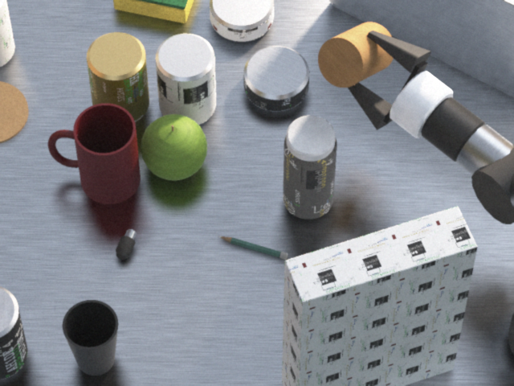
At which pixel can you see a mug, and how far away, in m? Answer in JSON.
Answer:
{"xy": [103, 169], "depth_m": 2.342}

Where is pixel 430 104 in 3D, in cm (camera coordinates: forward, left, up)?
(223.8, -20.3, 10.4)

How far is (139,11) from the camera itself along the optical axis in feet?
8.400

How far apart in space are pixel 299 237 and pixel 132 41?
0.324 metres

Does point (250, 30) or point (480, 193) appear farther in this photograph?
point (250, 30)

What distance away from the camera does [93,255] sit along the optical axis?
93.47 inches

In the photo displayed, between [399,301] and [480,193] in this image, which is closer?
[399,301]

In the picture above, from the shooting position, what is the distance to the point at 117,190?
7.833 feet

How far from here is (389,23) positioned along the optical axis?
252.3 centimetres

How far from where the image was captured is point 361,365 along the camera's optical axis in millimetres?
2189

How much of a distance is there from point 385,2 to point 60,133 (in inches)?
18.21

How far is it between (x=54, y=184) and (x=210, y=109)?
8.76 inches

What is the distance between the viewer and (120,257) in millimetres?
2363

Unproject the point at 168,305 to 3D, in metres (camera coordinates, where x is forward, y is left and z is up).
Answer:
(2.337, 0.108, -0.138)

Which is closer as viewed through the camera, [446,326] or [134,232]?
[446,326]

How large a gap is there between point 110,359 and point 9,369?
0.120 m

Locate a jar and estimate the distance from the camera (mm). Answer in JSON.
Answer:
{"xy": [309, 167], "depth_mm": 2291}

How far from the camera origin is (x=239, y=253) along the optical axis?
237.5 centimetres

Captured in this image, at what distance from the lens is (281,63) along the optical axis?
97.73 inches
